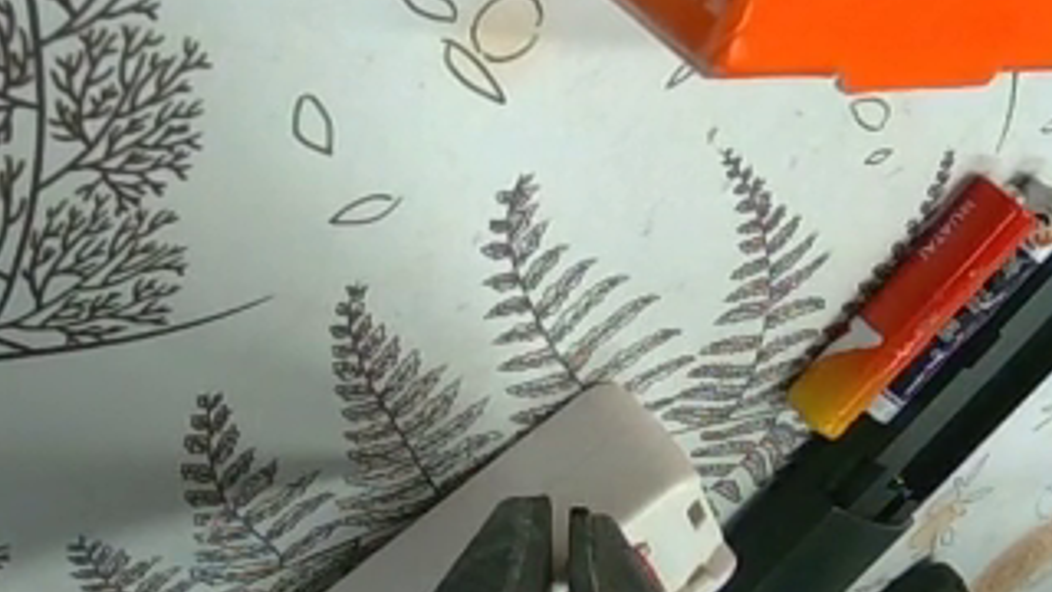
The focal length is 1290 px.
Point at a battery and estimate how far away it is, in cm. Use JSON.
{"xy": [984, 222], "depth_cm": 17.9}
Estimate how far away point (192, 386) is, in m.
0.124
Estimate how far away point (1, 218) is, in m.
0.099
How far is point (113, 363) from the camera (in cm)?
11.6
